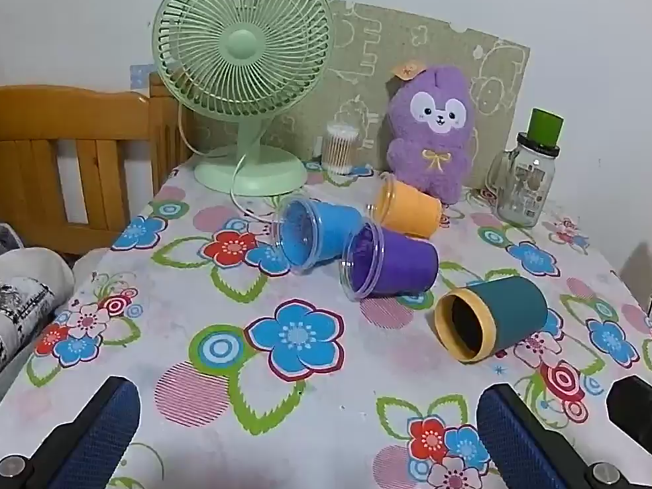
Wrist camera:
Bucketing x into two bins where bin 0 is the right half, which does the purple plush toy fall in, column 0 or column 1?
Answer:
column 0
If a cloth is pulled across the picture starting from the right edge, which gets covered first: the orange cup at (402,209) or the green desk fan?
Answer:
the orange cup
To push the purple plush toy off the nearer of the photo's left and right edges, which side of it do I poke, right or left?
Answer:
left
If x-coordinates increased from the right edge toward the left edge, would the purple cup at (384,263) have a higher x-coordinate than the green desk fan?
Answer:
no
